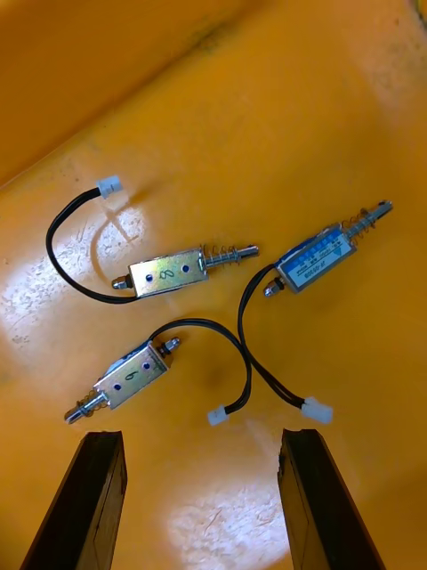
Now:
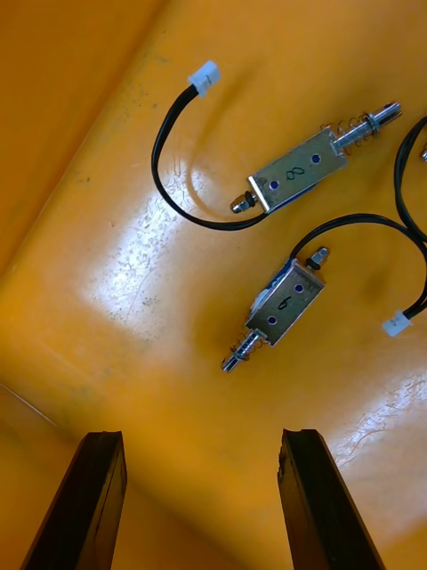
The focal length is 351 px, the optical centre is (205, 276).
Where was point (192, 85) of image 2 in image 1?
[97, 188]
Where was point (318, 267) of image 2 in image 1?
[168, 352]
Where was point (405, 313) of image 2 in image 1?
[226, 408]
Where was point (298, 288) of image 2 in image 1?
[146, 365]
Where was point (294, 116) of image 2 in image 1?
[184, 228]
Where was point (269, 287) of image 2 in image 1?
[125, 358]
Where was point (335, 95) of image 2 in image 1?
[218, 224]
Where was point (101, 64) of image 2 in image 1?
[39, 136]
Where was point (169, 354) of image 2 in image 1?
[22, 392]
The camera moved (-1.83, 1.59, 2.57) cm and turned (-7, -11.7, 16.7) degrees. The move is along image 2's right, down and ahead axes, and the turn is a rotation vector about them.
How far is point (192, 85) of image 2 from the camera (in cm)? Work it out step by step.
Same point in image 1: (97, 188)
Lens distortion: small
Corrected for the turn = (97, 188) rotated by (7, 11.7, -16.7) degrees = (142, 171)
Parallax in y = 171 − 85 = 86 px
Pixels from centre = 171 − 276 = -105 px
Depth = (focal length × move down − pixels from centre × move ahead) ÷ parallax = (351 × 1.59 − (-105) × 2.57) ÷ 86 = (558.09 − (-269.85)) ÷ 86 = 827.94 ÷ 86 = 9.6 cm
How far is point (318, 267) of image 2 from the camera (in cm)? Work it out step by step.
Same point in image 1: (168, 352)
Lens distortion: small
Corrected for the turn = (168, 352) rotated by (7, 11.7, -16.7) degrees = (256, 306)
Parallax in x = 256 − 318 = -62 px
Pixels from centre = 256 − 205 = 51 px
Depth = (focal length × move right − pixels from centre × move ahead) ÷ parallax = (351 × (-1.83) − 51 × 2.57) ÷ (-62) = (-642.33 − 131.07) ÷ (-62) = -773.4 ÷ (-62) = 12.5 cm
